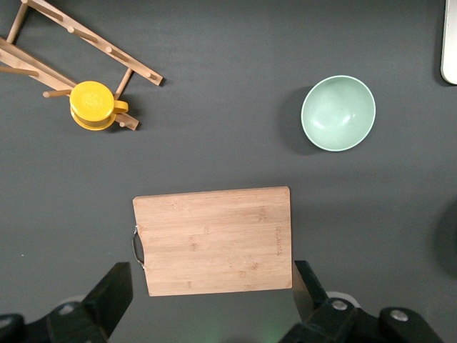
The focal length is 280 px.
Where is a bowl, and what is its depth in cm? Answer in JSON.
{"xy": [338, 108], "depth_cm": 53.9}
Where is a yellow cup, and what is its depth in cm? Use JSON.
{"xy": [94, 107], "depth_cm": 45.2}
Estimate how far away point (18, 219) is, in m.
0.61
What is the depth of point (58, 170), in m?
0.58
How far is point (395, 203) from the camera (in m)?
0.59
